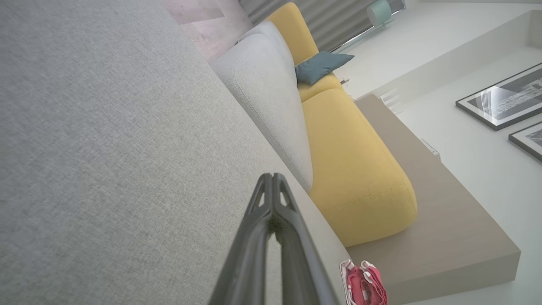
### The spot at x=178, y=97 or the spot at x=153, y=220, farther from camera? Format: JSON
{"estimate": "spot at x=178, y=97"}

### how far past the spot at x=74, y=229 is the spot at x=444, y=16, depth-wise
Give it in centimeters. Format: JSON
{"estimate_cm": 197.2}

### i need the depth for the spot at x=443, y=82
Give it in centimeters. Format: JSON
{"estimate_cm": 175.2}

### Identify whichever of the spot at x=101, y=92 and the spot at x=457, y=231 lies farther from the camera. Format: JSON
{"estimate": "spot at x=457, y=231"}

